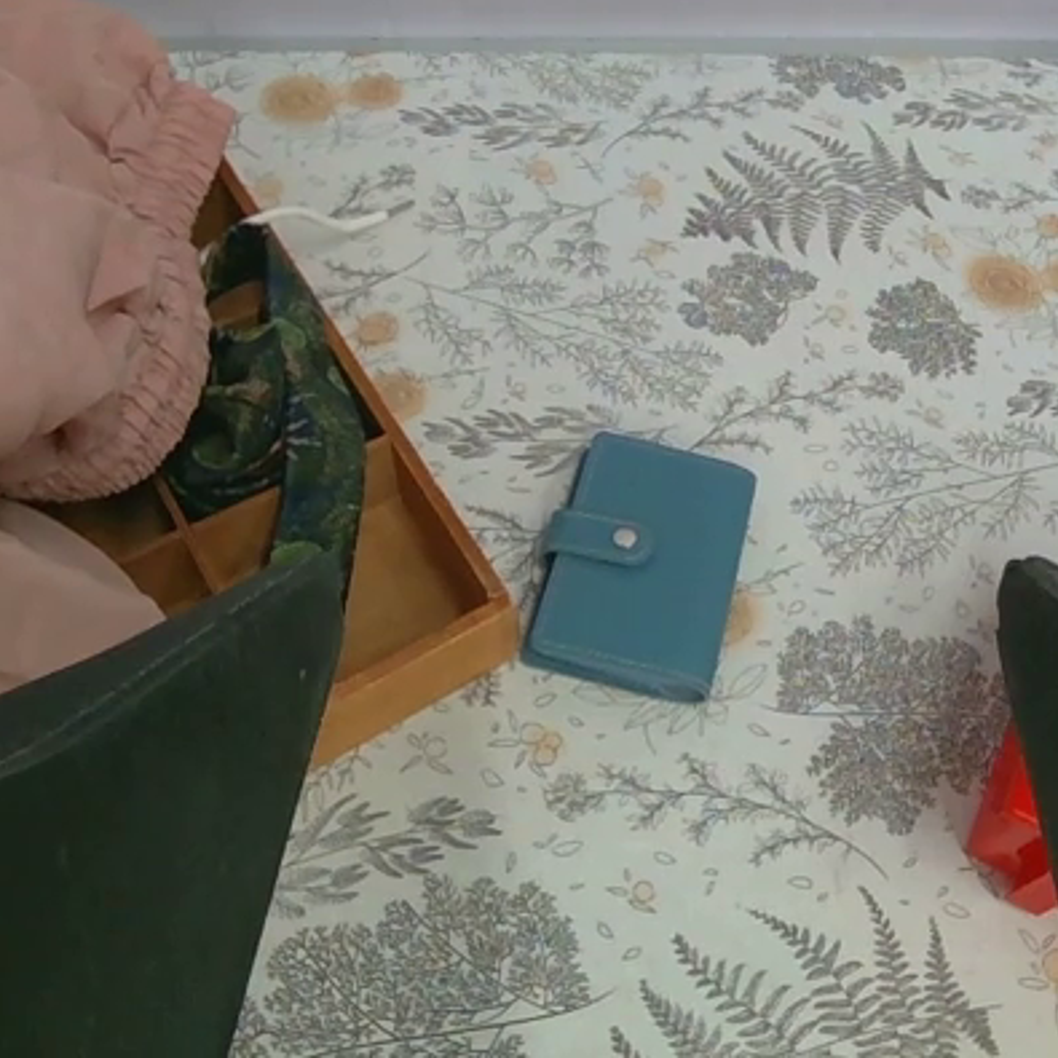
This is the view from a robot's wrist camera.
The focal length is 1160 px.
To bring the wooden tray at [411, 577] to the blue wallet, is the motion to the right or to the left in the image?
[1] left
[2] right
2
With an aperture of 10cm, is the gripper wide enough for the blue wallet?
[1] No
[2] Yes
2
